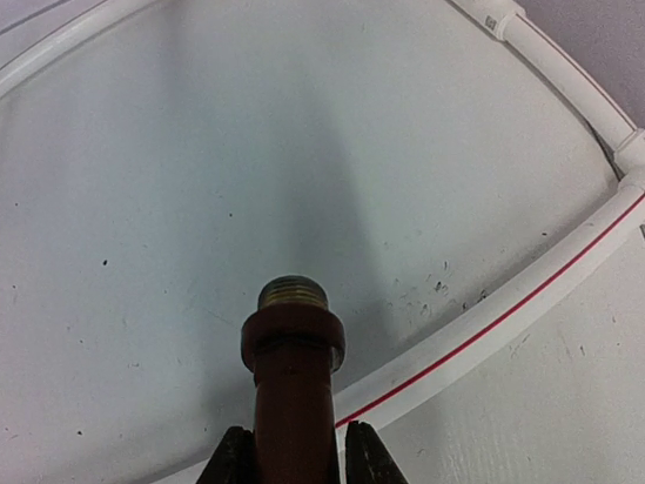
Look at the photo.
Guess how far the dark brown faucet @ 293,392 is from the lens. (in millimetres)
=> 89 mm
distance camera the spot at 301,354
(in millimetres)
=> 99 mm
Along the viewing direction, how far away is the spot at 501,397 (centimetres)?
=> 18.9 cm
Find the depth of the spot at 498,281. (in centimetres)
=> 21.1 cm
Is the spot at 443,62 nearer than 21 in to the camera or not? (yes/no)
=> Yes
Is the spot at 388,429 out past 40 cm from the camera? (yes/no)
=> No
